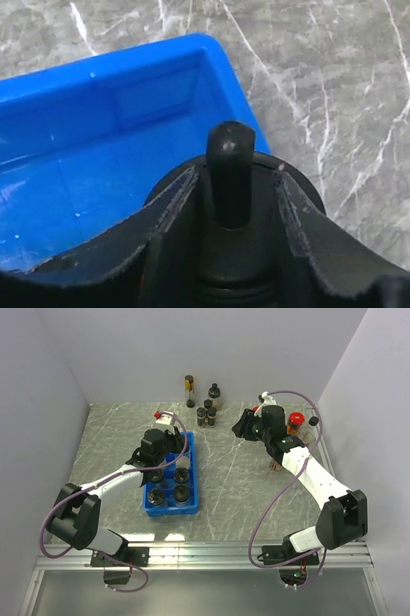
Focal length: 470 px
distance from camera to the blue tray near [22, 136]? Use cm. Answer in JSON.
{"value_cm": 26.5}
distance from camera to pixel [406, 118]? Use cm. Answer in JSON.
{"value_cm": 35.2}
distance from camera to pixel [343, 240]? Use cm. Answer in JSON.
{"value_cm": 8.9}
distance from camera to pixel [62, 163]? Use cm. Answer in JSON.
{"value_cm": 30.0}
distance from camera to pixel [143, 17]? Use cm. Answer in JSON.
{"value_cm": 34.9}
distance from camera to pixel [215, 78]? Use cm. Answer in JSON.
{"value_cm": 24.7}
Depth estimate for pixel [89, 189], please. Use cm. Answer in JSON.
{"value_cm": 29.7}
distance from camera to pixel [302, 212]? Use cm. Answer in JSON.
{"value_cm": 10.5}
